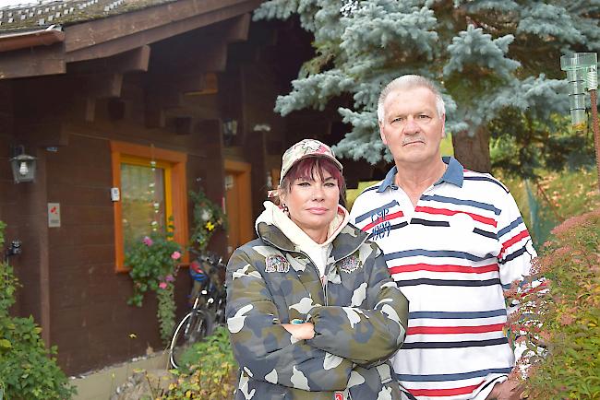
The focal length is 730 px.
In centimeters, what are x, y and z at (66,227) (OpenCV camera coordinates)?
(-197, 23, 611)

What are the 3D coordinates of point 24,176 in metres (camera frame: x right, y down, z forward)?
(-2.13, -0.18, 5.62)

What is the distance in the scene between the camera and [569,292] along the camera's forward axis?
6.38 feet

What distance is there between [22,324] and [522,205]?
13605 millimetres

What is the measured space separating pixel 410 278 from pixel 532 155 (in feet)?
24.3

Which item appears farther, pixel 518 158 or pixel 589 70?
pixel 518 158

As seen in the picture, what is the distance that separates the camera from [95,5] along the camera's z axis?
5.77 m

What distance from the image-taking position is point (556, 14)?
5.82 meters

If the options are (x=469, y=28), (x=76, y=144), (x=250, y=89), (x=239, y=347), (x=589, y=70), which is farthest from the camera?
(x=250, y=89)

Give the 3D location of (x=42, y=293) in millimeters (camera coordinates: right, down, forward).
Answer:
(-2025, 738, 5715)

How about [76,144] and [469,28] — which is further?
[76,144]

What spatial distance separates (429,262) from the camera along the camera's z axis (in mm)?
2428

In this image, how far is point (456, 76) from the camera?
6.00 metres

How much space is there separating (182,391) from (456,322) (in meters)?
3.13

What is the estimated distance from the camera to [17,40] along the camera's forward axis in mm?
4691

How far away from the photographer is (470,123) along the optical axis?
5.93 metres

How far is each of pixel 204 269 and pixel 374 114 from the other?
8.41 ft

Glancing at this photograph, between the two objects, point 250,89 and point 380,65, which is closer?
point 380,65

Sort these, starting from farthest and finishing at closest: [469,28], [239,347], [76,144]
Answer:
[76,144] > [469,28] > [239,347]

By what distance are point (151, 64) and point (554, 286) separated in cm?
567

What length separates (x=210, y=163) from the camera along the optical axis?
8500 mm

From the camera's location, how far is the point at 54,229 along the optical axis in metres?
5.96

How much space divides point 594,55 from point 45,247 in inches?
166
